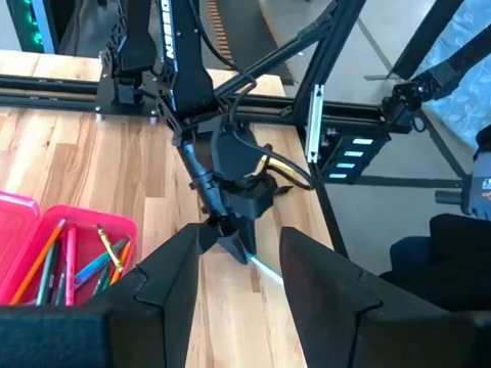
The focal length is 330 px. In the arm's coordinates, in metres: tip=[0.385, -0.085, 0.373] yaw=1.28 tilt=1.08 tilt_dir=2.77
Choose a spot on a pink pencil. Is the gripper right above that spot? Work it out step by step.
Pink pencil: pixel (72, 230)
Going straight down, the gripper lands: below the picture
Error right in the picture ≈ -0.174 m
Error up in the picture ≈ 0.220 m
Picture right, in the arm's axes = (cos(yaw), sin(yaw)) = (cos(1.28), sin(1.28)) = (0.287, 0.958)
Picture up, in the arm's axes = (-sin(yaw), cos(yaw)) = (-0.958, 0.287)
Move = error right × picture right + error up × picture up = -0.174 × (0.287, 0.958) + 0.220 × (-0.958, 0.287) = (-0.261, -0.104) m
Goal = tip + move = (0.385, -0.085) + (-0.261, -0.104) = (0.124, -0.189) m
Distance to move = √((-0.261)² + (-0.104)²) = 0.281 m
Lined up (within 0.02 m)? 0.281 ≥ 0.02, so no
